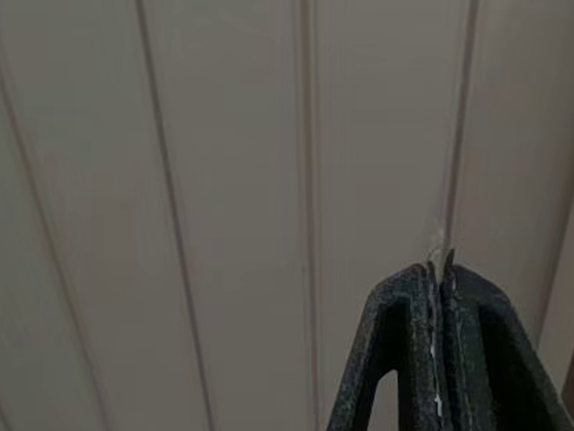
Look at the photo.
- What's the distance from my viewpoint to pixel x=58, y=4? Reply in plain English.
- It's 69.4 cm away.
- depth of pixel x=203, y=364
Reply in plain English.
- It's 94.1 cm away.
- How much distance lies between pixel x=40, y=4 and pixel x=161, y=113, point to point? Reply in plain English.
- It's about 11.8 cm.
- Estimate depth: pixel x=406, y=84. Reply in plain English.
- Around 68.7 cm.
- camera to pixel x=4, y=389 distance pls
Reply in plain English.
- Roughly 102.6 cm.
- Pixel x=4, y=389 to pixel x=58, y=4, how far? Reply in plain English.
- 50.7 cm
